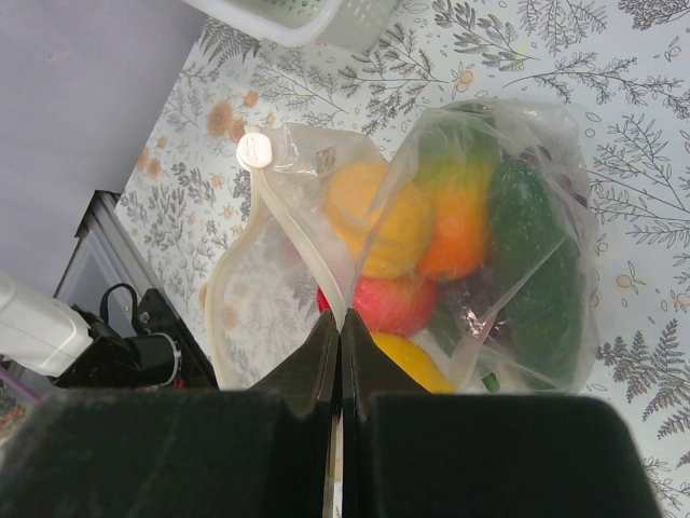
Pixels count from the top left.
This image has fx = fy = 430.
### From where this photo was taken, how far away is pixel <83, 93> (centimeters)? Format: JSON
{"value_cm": 55.7}

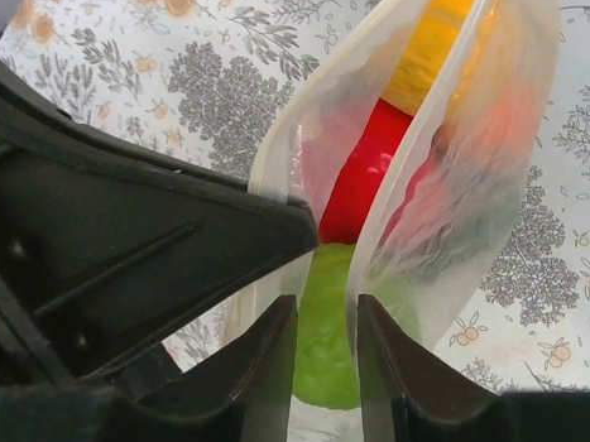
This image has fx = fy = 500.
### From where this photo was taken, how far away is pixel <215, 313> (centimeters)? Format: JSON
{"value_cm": 44.4}

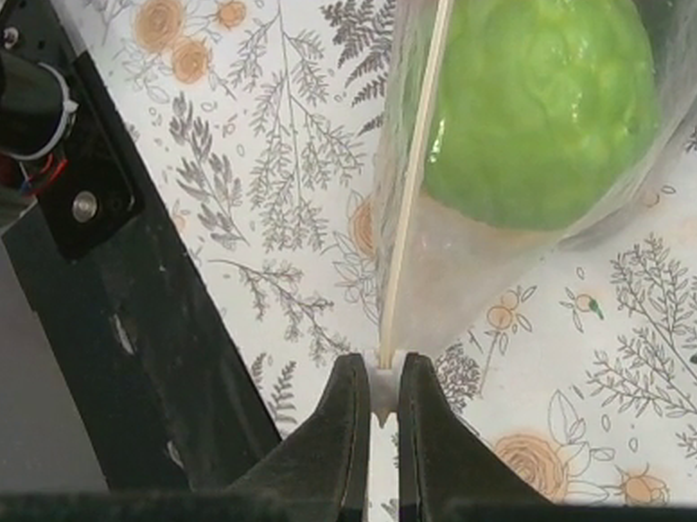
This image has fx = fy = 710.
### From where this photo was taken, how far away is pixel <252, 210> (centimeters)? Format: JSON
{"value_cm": 42.0}

